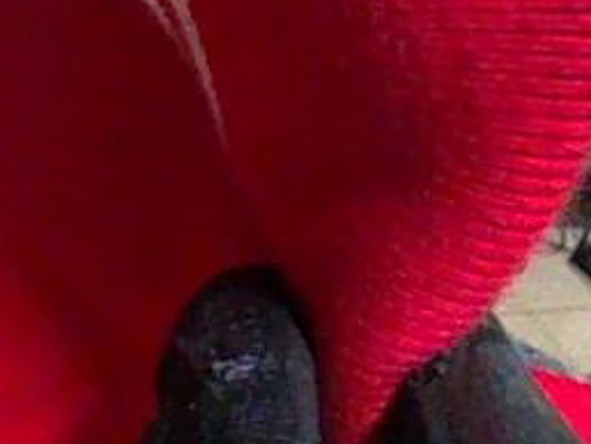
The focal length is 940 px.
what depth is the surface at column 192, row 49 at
~73 mm
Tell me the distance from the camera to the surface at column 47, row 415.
~117 mm
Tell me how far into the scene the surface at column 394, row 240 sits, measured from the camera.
~68 mm
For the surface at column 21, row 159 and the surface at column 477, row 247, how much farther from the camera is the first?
~32 mm
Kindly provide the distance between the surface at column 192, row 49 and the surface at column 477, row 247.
~27 mm
